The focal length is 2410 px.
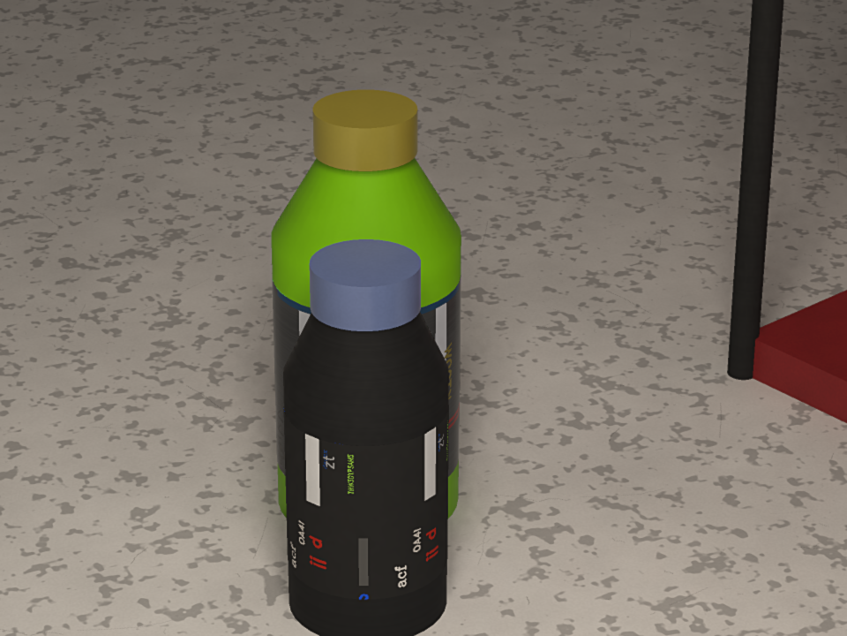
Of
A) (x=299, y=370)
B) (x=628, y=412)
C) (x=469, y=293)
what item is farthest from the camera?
(x=469, y=293)

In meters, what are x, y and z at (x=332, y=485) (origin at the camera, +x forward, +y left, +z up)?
(0.653, 0.025, -0.045)

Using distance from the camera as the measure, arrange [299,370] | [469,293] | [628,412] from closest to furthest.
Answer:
1. [299,370]
2. [628,412]
3. [469,293]

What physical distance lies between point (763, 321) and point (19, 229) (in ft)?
0.937

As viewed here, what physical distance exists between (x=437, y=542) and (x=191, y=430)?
13.8cm

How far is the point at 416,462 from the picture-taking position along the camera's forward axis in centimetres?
65.4

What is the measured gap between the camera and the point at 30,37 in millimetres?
1114

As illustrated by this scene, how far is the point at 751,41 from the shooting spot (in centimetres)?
76.5

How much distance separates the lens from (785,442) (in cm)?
77.7

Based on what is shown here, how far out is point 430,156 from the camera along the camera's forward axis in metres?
0.989

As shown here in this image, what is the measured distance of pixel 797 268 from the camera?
0.895 meters

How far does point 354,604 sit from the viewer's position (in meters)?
0.669

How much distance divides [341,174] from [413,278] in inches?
2.25

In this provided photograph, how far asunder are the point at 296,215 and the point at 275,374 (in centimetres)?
5.4

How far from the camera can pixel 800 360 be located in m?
0.797

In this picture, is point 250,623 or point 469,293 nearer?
point 250,623

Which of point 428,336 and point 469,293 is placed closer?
point 428,336

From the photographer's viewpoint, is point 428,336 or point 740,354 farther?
point 740,354

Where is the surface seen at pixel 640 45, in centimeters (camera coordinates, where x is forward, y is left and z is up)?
(110.7, -9.9, 12.5)

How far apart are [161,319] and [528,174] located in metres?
0.188

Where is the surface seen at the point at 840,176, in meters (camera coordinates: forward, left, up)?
(0.972, -0.168, 0.057)

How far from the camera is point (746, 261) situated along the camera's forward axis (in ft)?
2.612

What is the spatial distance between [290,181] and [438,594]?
318 mm
